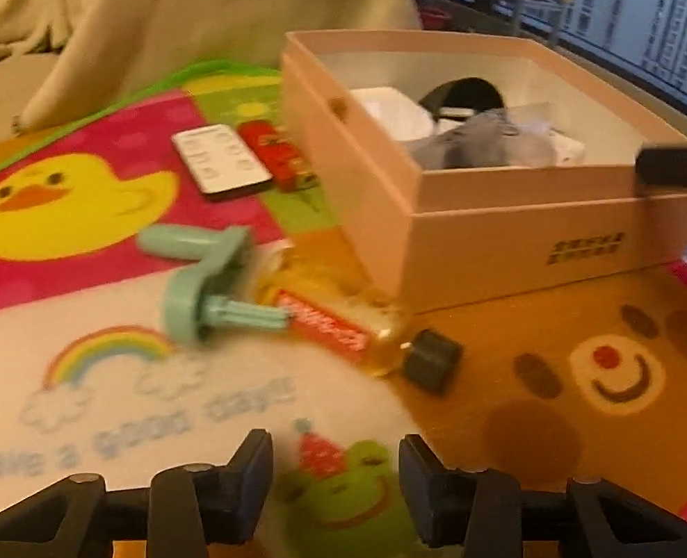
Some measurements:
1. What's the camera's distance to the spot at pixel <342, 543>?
142 mm
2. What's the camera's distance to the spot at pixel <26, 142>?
341 mm
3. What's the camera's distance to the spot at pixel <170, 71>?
391 mm
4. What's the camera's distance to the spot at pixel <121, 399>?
172 mm
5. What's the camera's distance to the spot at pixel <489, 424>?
179 mm
